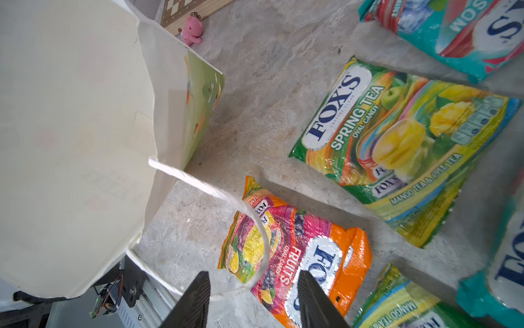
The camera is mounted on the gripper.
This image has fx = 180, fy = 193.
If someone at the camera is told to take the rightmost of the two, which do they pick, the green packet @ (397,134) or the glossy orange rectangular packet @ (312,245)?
the green packet
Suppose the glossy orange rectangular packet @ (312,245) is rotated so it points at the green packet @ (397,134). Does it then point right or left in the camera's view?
right
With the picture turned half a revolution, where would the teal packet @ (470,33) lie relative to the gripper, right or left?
left
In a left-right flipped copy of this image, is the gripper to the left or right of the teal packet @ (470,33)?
right
